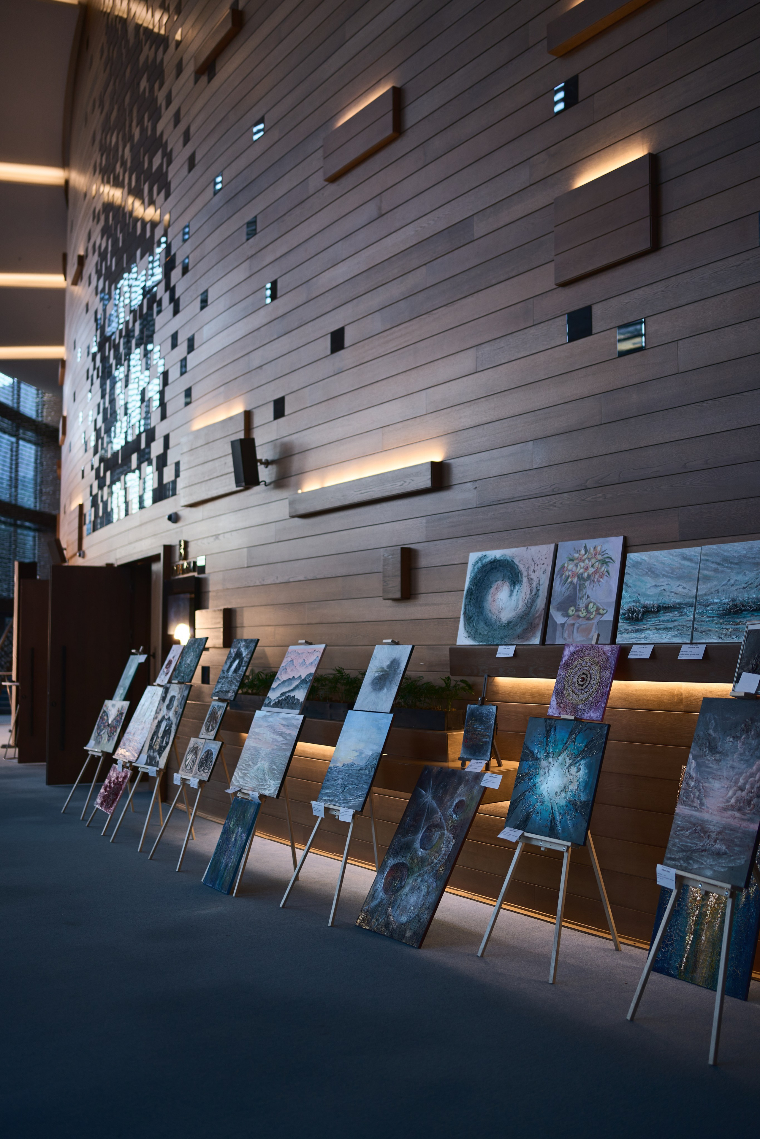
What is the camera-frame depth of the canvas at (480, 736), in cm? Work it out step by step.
Opposite edges: (483, 704), (474, 760)
Actual span across the line of sight ~ 31.2 cm
Span in the image = sqrt((483 - 474)**2 + (760 - 704)**2) = 57 px
Focal length ~ 1110 px
Depth = focal length * actual span / span in the image = 1110 * 31.2 / 57 = 607.6 cm
